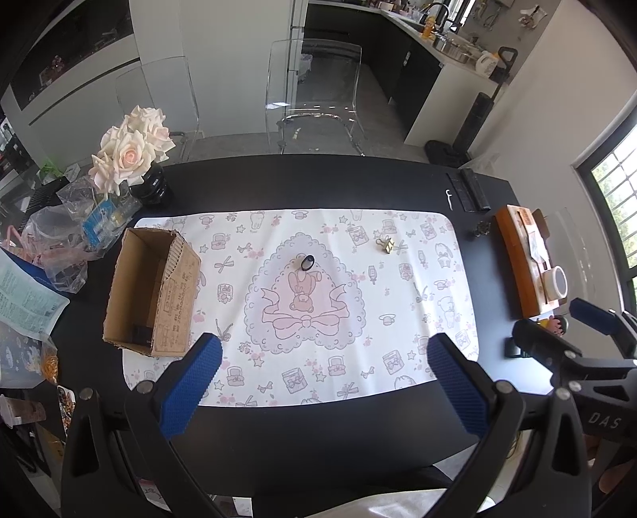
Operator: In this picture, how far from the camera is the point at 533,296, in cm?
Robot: 48.6 cm
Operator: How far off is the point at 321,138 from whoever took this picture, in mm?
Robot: 1521 mm
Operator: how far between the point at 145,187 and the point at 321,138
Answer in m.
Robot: 1.370 m
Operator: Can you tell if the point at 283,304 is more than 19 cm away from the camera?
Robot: yep
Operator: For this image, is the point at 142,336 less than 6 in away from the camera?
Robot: nope
